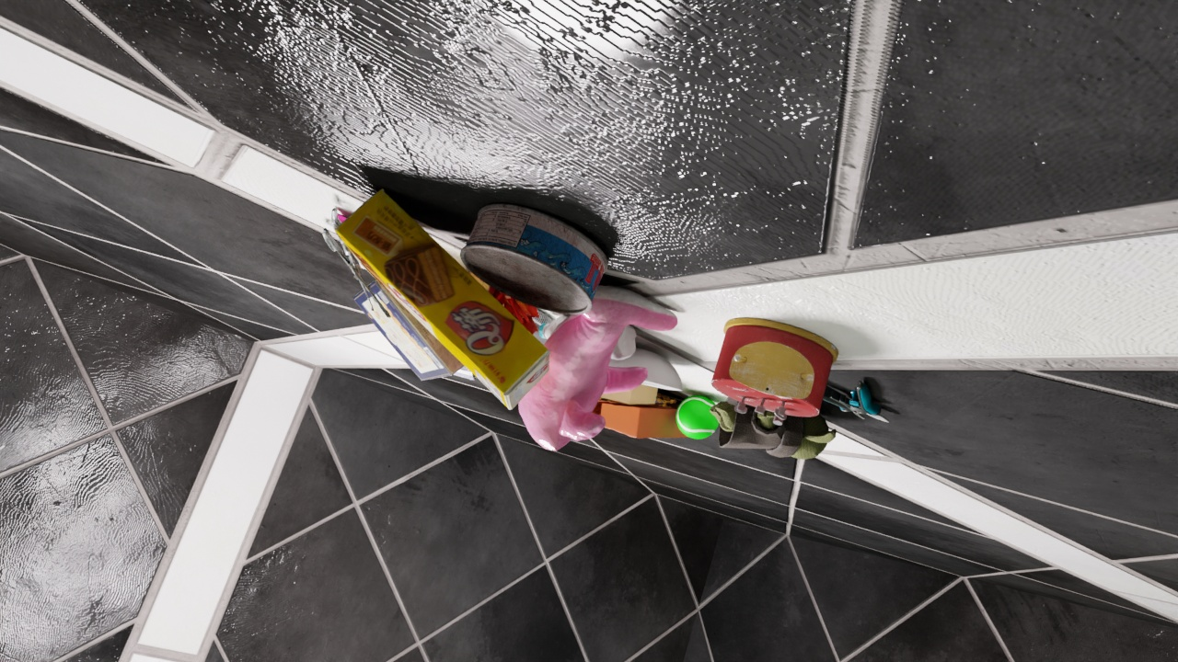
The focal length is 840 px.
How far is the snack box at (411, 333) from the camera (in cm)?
104.8
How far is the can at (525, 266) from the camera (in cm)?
77.9
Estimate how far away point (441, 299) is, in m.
0.803
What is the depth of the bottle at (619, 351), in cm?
103.3
